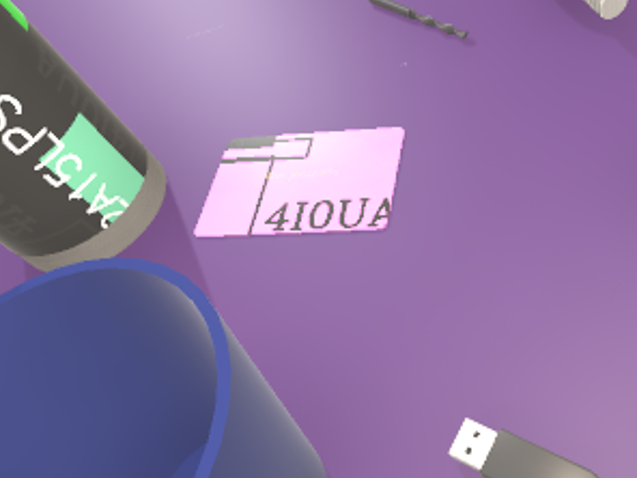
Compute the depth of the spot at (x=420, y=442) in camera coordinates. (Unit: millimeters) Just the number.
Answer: 221
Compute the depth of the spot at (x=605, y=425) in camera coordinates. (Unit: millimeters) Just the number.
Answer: 198
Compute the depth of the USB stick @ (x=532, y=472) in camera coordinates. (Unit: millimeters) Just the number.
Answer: 194
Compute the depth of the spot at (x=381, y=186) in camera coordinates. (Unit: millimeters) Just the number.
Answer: 283
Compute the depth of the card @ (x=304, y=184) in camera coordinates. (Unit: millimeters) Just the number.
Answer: 300
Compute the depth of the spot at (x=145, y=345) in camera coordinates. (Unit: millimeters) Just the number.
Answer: 210
